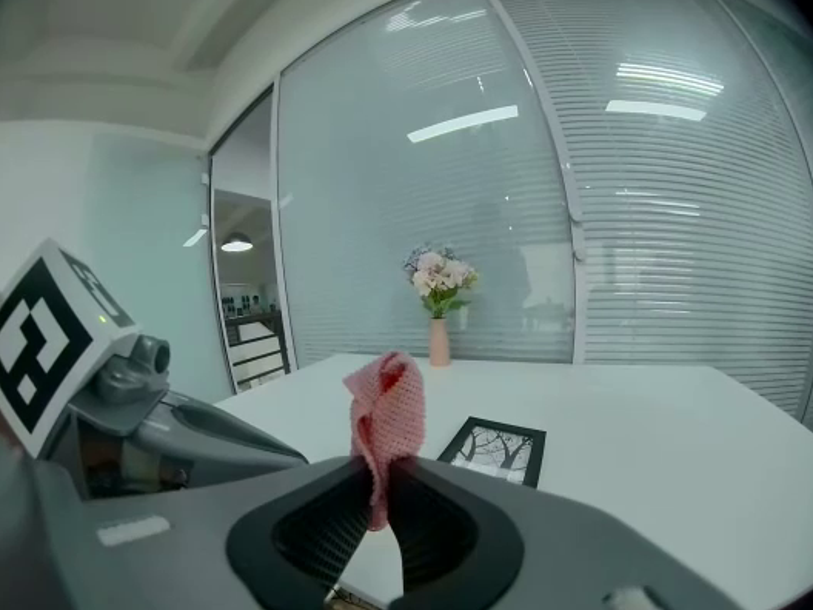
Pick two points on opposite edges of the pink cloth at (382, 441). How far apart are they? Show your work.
Actual size: about 3.4 cm
Opposite edges: (352, 444), (424, 437)
Apparent size = sqrt((424 - 352)^2 + (444 - 437)^2) = 72 px
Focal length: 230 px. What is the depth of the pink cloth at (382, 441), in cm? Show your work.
Depth = focal length * actual size / apparent size = 230 * 3.4 / 72 = 10.9 cm
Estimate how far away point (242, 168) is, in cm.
137.0
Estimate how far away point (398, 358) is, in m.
0.115
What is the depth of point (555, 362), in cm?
53.7
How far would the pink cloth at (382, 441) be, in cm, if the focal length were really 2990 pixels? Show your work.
Depth = focal length * actual size / apparent size = 2990 * 3.4 / 72 = 141.2 cm
